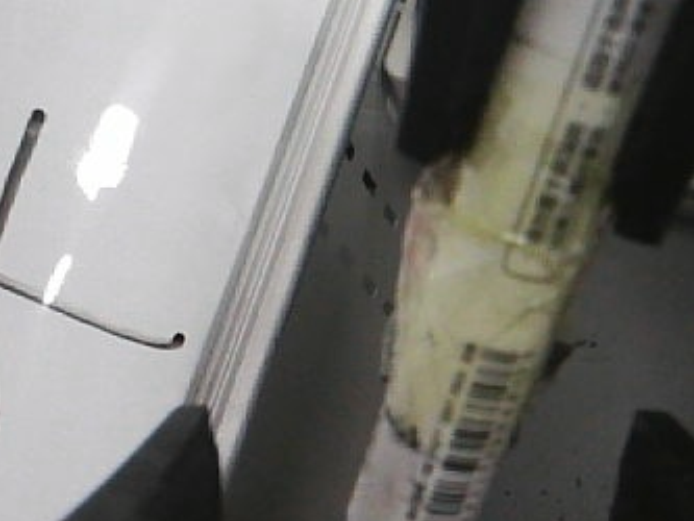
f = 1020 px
**Question:** What's the z-distance of the marker at column 513, row 232 from the camera? Round it.
**Answer:** 9 centimeters from the camera.

**Question:** What's the z-distance of the point at column 84, row 76 from the camera? Round it.
**Answer:** 28 centimeters from the camera.

**Question:** What's the z-distance of the point at column 234, row 109 from the camera? Round it.
**Answer:** 30 centimeters from the camera.

**Question:** What's the z-distance of the point at column 246, row 196 from the camera? Round it.
**Answer:** 30 centimeters from the camera.

**Question:** What's the z-distance of the point at column 153, row 313 from the camera? Round it.
**Answer:** 28 centimeters from the camera.

